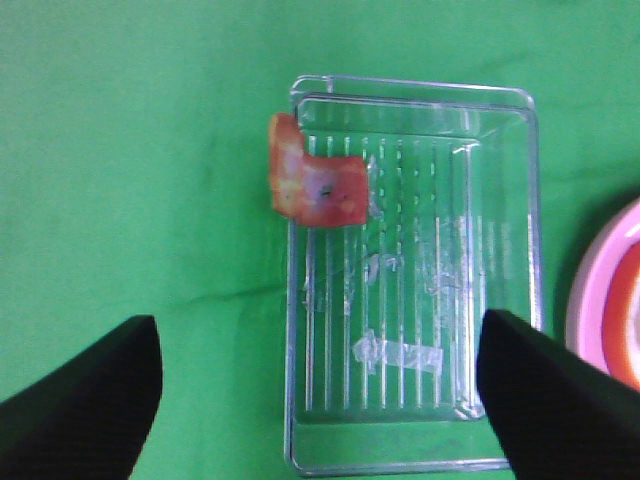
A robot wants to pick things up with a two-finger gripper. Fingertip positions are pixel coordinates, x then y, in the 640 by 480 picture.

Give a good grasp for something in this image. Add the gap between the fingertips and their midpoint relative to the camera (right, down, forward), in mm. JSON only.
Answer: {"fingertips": [[240, 169], [325, 173]], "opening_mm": 40, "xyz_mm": [-16, -22, 232]}

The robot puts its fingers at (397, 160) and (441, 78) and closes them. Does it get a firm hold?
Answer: Yes

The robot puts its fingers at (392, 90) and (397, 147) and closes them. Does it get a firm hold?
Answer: Yes

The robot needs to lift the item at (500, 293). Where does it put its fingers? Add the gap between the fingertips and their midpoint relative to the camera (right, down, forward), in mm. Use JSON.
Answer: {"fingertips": [[444, 93], [449, 146]], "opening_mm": 32, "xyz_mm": [77, -58, 294]}

